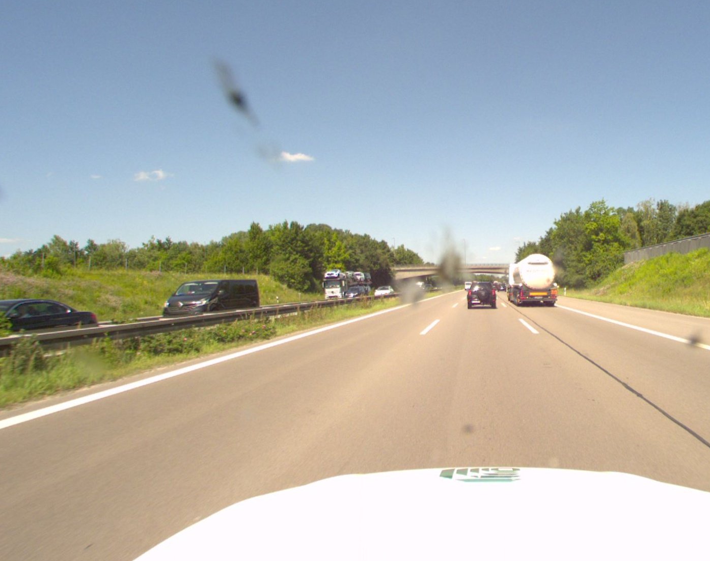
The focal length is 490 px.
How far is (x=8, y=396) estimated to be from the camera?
7917 millimetres

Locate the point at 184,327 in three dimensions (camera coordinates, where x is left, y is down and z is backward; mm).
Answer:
(3999, 1163, -13758)

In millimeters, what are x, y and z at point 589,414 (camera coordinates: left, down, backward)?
(-2723, 1547, -5269)

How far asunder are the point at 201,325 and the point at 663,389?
11.7 m

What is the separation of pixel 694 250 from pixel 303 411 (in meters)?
42.3

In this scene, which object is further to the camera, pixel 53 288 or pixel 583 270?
pixel 583 270

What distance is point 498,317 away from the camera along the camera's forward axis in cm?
2122

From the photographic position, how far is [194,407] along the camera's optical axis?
22.6ft

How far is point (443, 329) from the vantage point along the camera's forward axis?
16.4 meters

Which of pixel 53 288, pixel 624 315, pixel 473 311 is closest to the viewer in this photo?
pixel 624 315

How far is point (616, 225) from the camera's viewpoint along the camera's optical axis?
5878cm

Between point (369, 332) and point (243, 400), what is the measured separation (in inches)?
357

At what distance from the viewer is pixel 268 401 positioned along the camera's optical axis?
7.00 metres

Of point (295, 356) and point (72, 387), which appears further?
point (295, 356)

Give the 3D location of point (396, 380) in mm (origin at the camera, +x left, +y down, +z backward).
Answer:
(-730, 1570, -7950)

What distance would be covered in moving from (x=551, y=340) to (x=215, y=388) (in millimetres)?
8127

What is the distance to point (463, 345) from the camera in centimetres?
1179

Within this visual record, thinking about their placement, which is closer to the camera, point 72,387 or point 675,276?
point 72,387

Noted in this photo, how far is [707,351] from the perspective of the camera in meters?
9.31

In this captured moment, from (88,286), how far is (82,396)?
41.6 metres

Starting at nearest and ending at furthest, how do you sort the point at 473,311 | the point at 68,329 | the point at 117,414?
the point at 117,414 < the point at 68,329 < the point at 473,311

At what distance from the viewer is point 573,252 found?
67998 mm

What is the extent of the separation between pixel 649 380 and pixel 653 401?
4.85ft
